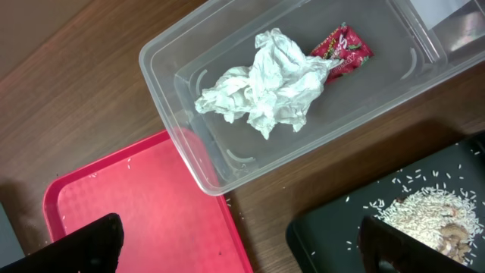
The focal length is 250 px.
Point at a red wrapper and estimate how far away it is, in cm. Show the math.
Pixel: (342, 46)
Edge pixels: (326, 38), (352, 70)
Size in pixels = √((352 - 326)² + (70 - 38)²) = 41 px
Actual size ≈ 5.2 cm
Distance from the camera = focal length · actual size / size in pixels = 250 · 5.2 / 41 = 31.7 cm
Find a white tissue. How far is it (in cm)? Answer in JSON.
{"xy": [270, 90], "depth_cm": 30.4}
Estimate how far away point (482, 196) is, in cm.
29.2
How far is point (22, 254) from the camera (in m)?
0.419
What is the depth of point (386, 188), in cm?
31.0
